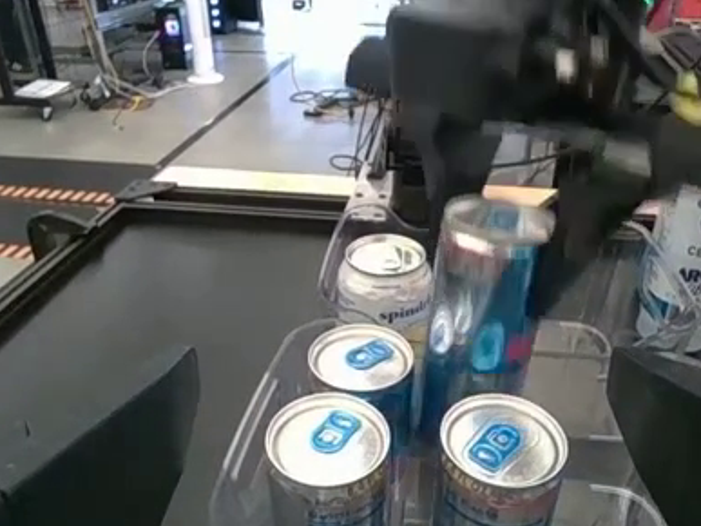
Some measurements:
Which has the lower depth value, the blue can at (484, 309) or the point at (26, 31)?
The nearer one is the blue can at (484, 309).
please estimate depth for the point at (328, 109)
It's about 433.6 cm away.
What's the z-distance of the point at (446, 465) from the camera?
It's about 23.8 cm away.
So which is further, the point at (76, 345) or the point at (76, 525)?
I think the point at (76, 345).
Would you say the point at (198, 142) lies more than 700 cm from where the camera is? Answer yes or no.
no
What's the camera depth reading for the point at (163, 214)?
About 76.1 cm.
